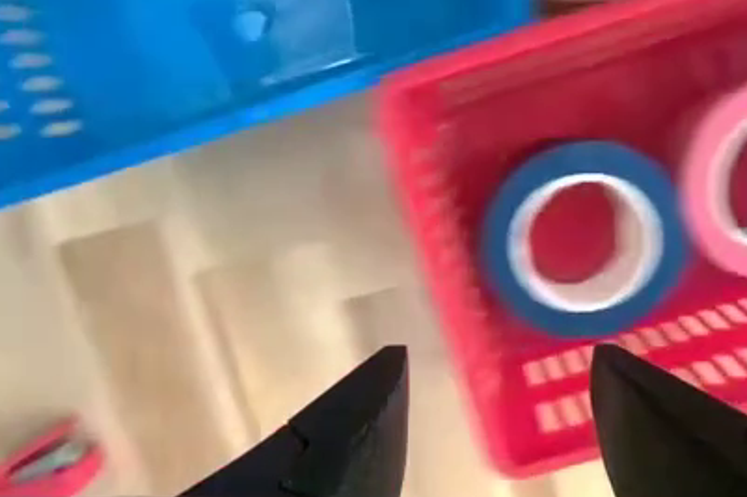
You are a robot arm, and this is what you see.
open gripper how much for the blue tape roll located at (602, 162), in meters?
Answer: 0.061 m.
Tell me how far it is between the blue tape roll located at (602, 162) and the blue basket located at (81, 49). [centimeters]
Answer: 16.9 cm.
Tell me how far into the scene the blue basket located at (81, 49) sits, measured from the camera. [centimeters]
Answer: 19.2 cm.
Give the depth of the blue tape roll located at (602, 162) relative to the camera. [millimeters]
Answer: 176 mm.
